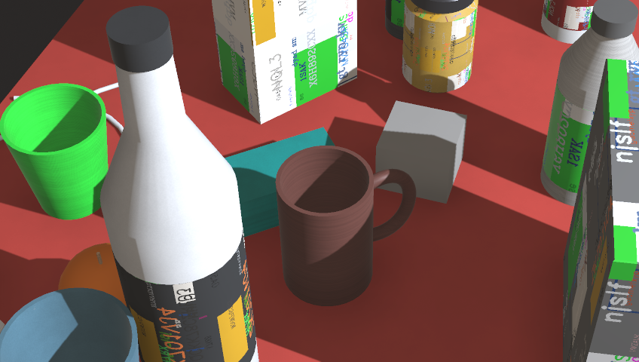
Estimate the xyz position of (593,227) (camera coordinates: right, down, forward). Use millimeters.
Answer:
(162, 27, 633)

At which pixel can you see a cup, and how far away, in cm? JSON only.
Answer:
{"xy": [57, 129], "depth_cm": 83.7}

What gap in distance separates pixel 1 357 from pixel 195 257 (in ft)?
0.439

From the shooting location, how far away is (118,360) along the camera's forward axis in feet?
2.211

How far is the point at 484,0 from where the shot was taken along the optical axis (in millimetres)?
1008

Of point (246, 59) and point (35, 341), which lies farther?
point (246, 59)

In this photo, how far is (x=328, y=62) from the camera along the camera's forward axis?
0.900 metres

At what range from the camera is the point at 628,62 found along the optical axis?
25.50 inches

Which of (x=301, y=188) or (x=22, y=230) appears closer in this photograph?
(x=301, y=188)

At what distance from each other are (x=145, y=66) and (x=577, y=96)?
359mm

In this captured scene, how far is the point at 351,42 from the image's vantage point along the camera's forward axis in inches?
35.54

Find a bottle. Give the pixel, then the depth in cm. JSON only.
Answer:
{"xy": [172, 210], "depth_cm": 56.0}

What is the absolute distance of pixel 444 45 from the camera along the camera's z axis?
87.4 cm

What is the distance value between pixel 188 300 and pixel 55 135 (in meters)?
0.290

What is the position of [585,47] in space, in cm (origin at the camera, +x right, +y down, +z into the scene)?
(18.5, -9.3, 74.1)

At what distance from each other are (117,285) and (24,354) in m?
0.087

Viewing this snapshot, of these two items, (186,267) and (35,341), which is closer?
(186,267)

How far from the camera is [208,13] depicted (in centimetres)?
100.6

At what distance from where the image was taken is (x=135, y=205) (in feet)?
1.840
